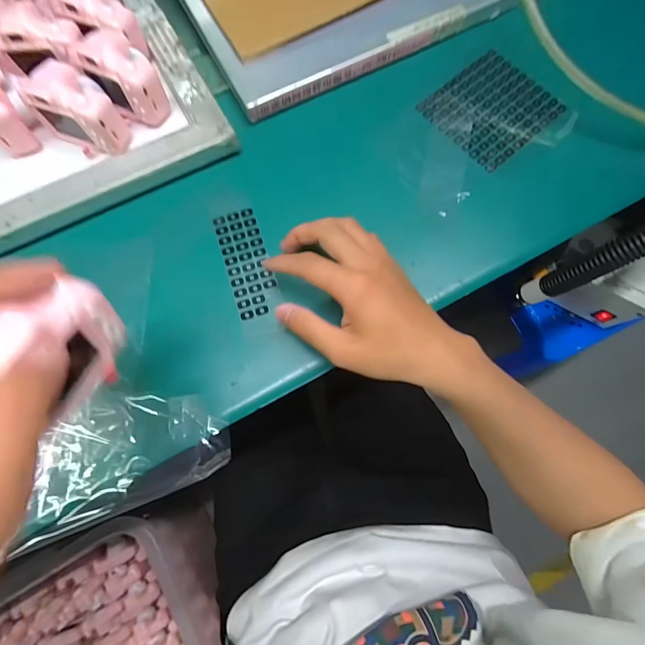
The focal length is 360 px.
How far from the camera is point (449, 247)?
32.5 cm

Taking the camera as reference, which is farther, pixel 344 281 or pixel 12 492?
pixel 344 281

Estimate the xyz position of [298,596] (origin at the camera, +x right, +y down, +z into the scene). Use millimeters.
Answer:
(-24, 275, 357)

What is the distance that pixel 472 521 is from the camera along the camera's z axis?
18.86 inches

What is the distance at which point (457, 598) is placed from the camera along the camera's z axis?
32.8 centimetres

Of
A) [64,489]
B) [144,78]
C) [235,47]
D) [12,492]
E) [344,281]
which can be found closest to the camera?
[12,492]

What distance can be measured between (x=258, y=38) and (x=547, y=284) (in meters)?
0.401

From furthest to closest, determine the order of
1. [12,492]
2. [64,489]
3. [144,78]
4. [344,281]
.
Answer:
[144,78], [64,489], [344,281], [12,492]

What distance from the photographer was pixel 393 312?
249mm

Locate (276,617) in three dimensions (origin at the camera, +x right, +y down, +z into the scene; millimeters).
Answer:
(-46, 293, 353)

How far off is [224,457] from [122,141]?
30.8 cm

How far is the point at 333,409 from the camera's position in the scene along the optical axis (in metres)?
0.579

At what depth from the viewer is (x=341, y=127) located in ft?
1.213

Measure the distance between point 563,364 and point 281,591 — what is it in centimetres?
163.5

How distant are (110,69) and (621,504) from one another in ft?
1.852

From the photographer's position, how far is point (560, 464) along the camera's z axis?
0.957 feet

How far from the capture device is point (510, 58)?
38.1 cm

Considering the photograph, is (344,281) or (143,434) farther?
(143,434)

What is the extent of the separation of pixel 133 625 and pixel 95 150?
2.722ft

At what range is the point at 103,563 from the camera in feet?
2.304

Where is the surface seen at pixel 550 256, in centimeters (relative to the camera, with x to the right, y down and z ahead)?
(38.4, -11.1, 59.8)

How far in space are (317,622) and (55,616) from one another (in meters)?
0.677

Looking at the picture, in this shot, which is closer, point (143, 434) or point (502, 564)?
point (143, 434)
